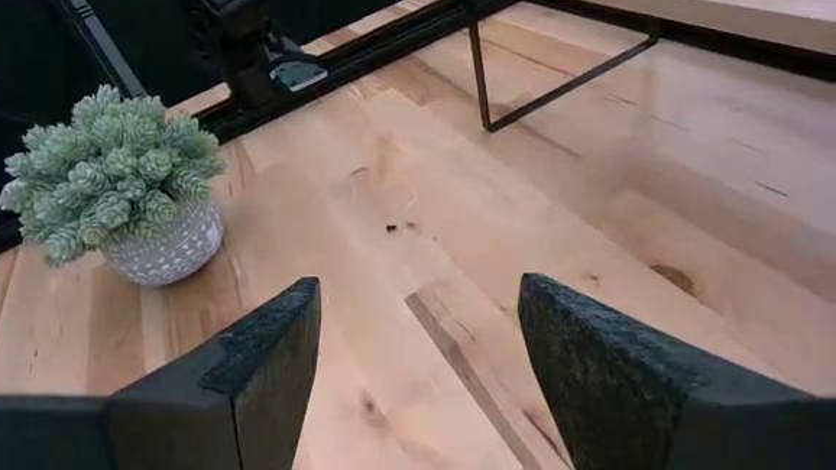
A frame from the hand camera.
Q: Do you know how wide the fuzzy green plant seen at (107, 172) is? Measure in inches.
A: 3.9 inches
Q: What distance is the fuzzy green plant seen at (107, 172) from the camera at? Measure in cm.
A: 31.4 centimetres
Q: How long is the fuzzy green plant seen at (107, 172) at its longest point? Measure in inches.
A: 5.5 inches
